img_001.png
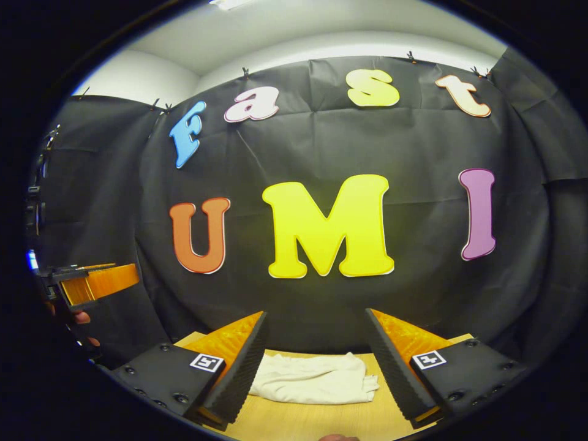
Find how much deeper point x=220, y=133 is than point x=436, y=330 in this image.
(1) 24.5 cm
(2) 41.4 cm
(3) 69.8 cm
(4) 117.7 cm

1

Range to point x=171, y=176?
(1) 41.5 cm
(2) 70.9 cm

2

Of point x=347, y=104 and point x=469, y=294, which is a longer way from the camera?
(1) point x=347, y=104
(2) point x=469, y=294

1

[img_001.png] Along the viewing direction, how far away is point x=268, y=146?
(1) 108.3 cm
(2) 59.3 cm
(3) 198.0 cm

2

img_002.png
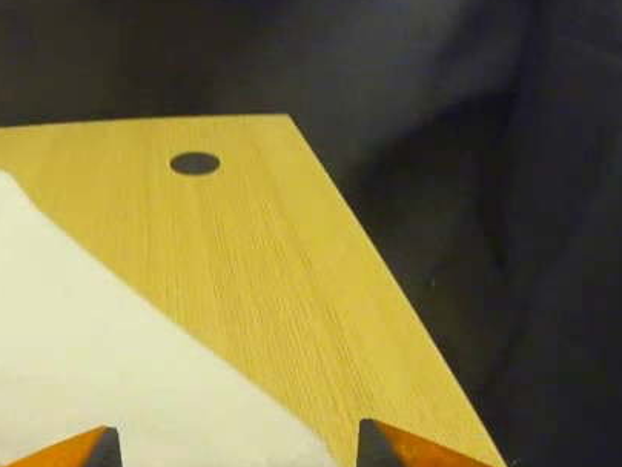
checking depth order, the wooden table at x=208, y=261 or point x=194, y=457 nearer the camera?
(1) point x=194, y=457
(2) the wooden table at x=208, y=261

1

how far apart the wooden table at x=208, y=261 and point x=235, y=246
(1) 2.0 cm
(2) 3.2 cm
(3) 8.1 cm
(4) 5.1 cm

2

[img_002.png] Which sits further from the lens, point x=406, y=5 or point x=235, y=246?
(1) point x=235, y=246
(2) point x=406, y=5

2

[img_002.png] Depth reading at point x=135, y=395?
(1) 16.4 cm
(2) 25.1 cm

2

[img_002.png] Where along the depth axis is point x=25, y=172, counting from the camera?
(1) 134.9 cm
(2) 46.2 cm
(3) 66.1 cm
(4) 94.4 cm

2

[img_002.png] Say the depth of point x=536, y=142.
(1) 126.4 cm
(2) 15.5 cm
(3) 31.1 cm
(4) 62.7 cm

4

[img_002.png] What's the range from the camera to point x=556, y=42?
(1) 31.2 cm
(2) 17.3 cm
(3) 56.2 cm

3

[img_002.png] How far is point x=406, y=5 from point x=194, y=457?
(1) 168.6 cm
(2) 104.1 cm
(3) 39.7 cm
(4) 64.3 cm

4

